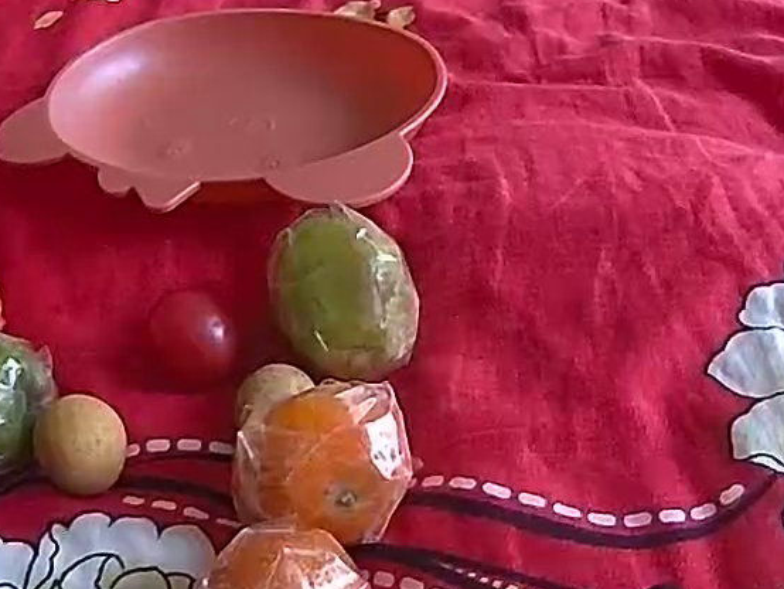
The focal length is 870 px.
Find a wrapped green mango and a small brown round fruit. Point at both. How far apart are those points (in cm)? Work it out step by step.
Wrapped green mango: pixel (343, 293), depth ≈ 23.4 cm
Small brown round fruit: pixel (84, 442), depth ≈ 22.7 cm
Offset in the image plane ≈ 8.0 cm
Depth offset = 23.4 - 22.7 = 0.7 cm
Distance = √(offset in the image plane² + depth offset²) = √(8.0² + 0.7²) = 8.0 cm
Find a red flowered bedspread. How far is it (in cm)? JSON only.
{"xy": [704, 98], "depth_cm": 31.6}
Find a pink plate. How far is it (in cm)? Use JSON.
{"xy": [237, 98], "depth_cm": 35.1}
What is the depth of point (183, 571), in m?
0.208
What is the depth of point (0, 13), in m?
0.443
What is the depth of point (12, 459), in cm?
23.2
